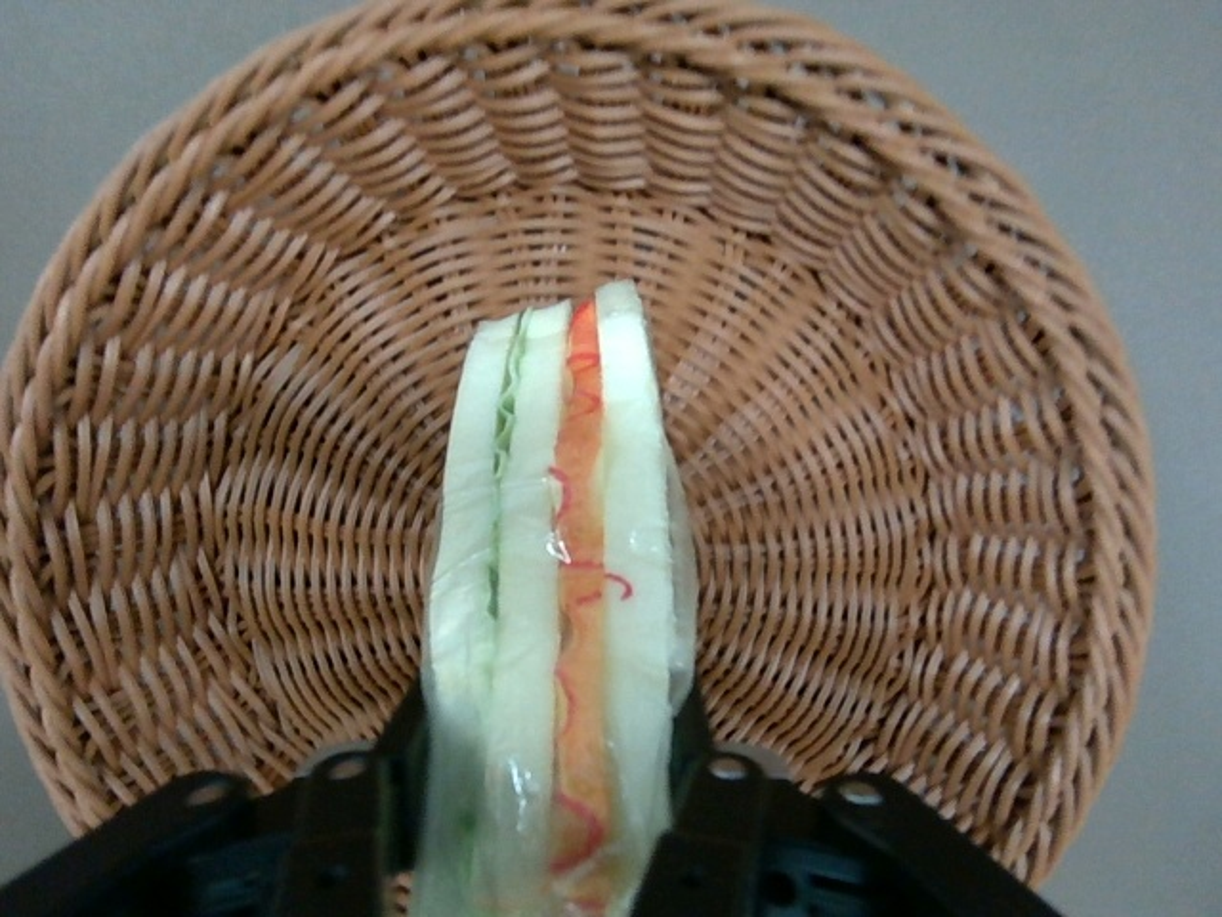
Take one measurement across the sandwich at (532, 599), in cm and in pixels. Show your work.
Real span ~ 5.2 cm
Edges: (430, 594), (695, 607)
Span in the image = sqrt((695 - 430)**2 + (607 - 594)**2) = 265 px
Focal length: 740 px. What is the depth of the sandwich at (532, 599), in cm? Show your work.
Depth = focal length * real span / span in the image = 740 * 5.2 / 265 = 14.5 cm
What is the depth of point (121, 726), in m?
0.205
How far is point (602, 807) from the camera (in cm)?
12.7
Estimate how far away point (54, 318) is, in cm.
17.4
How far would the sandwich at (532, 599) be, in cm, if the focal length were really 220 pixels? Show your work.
Depth = focal length * real span / span in the image = 220 * 5.2 / 265 = 4.3 cm
